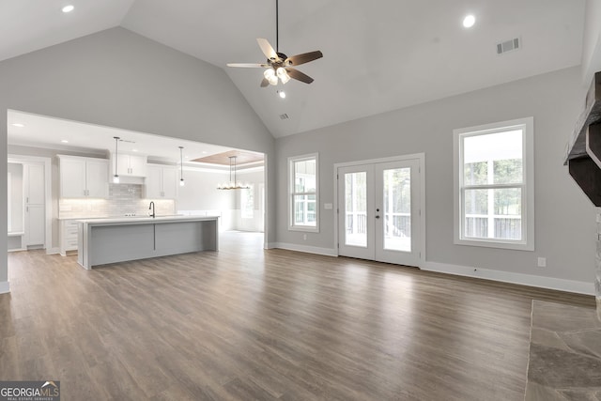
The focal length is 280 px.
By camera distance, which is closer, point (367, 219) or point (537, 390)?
point (537, 390)

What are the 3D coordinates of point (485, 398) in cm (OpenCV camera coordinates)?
(114, 123, 173)

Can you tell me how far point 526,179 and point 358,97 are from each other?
125 inches

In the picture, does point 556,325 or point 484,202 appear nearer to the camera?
point 556,325

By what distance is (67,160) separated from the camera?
7.36m

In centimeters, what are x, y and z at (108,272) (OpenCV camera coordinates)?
(-344, 129, 501)

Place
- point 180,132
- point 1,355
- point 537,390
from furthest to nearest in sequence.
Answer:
point 180,132, point 1,355, point 537,390

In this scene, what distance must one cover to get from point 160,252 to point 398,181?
551cm

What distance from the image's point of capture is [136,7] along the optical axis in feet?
14.7

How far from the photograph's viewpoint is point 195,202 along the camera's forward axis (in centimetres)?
1184

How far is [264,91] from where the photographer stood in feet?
21.5

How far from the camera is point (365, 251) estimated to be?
605cm

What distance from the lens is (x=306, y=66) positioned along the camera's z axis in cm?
551

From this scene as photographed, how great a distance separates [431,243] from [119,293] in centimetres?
503

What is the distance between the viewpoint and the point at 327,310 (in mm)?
3201

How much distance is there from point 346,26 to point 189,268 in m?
5.05

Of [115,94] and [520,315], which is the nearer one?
[520,315]

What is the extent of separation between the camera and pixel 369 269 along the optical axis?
518 centimetres

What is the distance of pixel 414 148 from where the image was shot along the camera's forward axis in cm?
531

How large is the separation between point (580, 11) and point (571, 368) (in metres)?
4.21

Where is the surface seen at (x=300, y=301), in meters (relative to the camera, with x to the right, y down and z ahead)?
(0.01, 1.26, 3.48)

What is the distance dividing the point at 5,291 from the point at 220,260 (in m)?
3.21

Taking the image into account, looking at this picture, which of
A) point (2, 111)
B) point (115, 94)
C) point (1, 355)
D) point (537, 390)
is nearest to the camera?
point (537, 390)
